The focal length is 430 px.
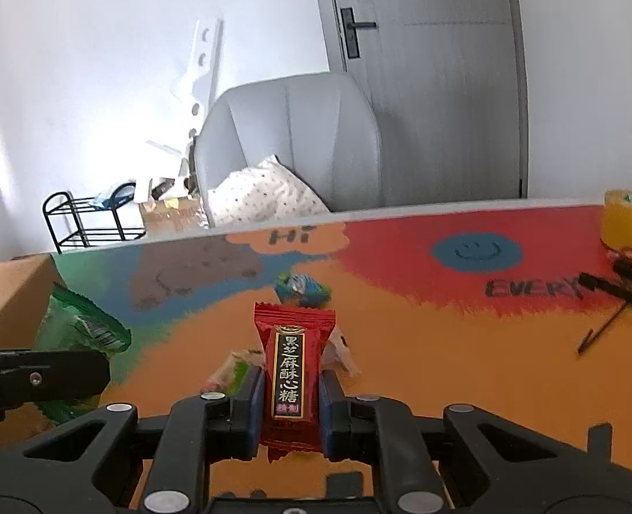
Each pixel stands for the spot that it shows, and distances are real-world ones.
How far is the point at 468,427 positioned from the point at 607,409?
214 mm

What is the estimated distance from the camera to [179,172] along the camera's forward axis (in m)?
1.803

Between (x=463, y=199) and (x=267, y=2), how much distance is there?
1277 millimetres

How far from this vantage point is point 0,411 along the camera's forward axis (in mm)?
92

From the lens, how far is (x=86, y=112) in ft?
6.532

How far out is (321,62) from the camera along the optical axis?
5.822ft

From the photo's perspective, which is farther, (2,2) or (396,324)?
(2,2)

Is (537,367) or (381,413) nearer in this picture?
(381,413)

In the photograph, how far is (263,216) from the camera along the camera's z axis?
3.352 ft

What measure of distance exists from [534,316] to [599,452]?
139 millimetres

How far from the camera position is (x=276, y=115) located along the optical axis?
42.27 inches

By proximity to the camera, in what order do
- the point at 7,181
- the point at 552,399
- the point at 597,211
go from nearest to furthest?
the point at 552,399, the point at 597,211, the point at 7,181

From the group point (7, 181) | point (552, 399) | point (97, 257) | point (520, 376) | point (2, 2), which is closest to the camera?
point (552, 399)

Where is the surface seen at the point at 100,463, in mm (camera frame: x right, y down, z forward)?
(-37, 35, 62)

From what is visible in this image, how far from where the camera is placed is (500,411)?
239 millimetres

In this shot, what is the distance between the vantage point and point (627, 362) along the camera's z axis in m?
0.245

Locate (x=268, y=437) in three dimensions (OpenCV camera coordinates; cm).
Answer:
(-1.4, 5.5, 12.4)

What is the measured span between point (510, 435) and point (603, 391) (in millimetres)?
221

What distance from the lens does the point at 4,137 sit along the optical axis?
6.958 ft

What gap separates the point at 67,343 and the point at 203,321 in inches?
9.03

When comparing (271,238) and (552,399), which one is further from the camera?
(271,238)

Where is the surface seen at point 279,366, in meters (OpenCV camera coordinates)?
(-0.012, 0.037, 0.142)

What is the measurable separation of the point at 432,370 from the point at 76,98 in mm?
2351
